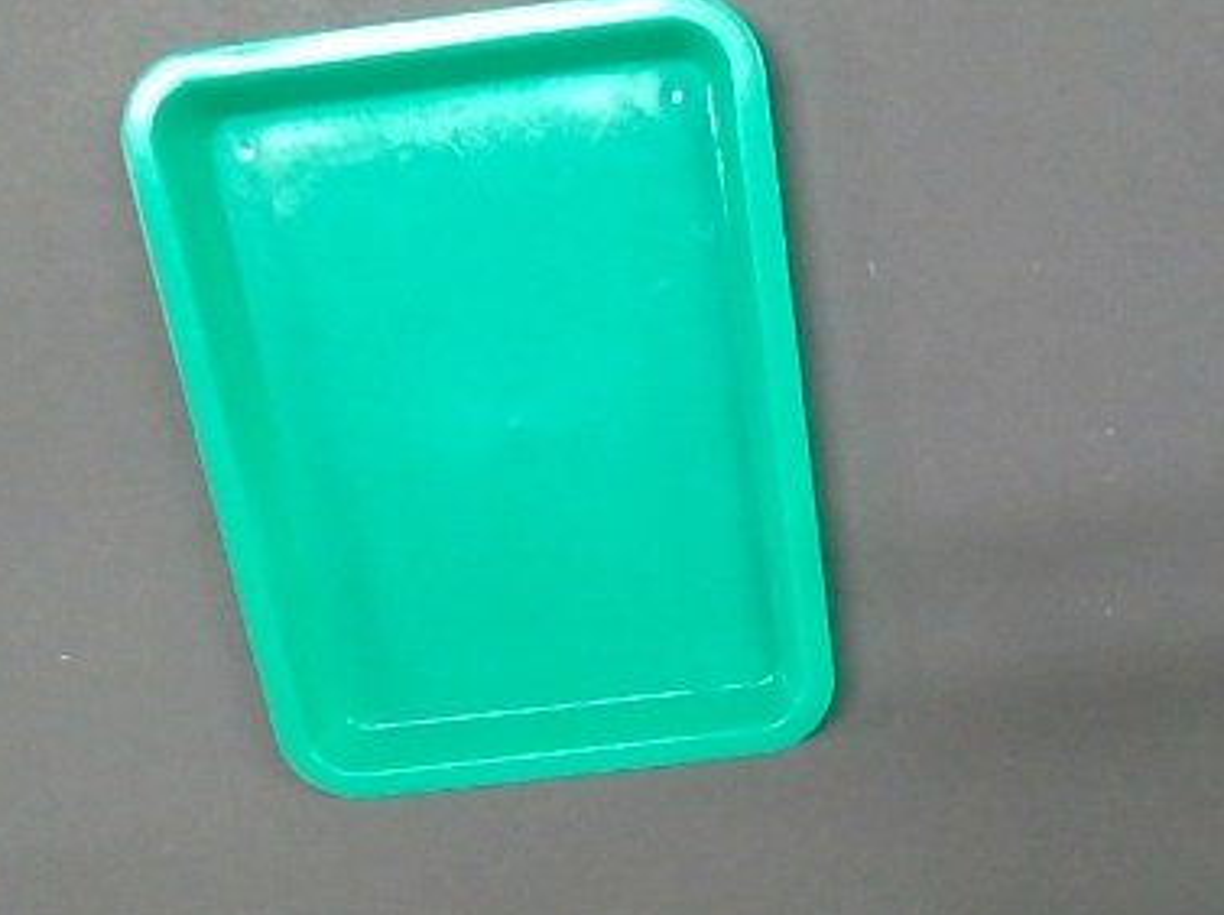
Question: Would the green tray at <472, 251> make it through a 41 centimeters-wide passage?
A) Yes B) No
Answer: A) Yes

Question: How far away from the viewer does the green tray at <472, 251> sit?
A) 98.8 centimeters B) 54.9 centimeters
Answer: B) 54.9 centimeters

